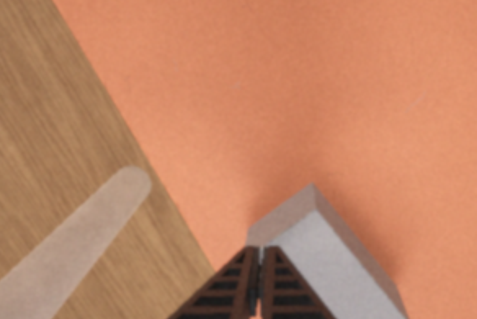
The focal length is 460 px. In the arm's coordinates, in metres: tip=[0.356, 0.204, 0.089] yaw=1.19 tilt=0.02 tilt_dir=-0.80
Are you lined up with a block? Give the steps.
Block: pixel (335, 267)
Spot straight below the gripper: (267, 213)
Offset right in the picture ≈ 0.027 m
Offset up in the picture ≈ -0.009 m
Picture right, in the arm's axes = (cos(yaw), sin(yaw)) = (cos(1.19), sin(1.19)) = (0.372, 0.928)
Picture up, in the arm's axes = (-sin(yaw), cos(yaw)) = (-0.928, 0.372)
Move = offset right × picture right + offset up × picture up = 0.027 × (0.372, 0.928) + (-0.009) × (-0.928, 0.372) = (0.018, 0.022) m
Goal = tip + move = (0.356, 0.204) + (0.018, 0.022) = (0.374, 0.226) m
Length of the move = √(0.018² + 0.022²) = 0.028 m
Lined up (within 0.02 m)? 0.028 ≥ 0.02, so no
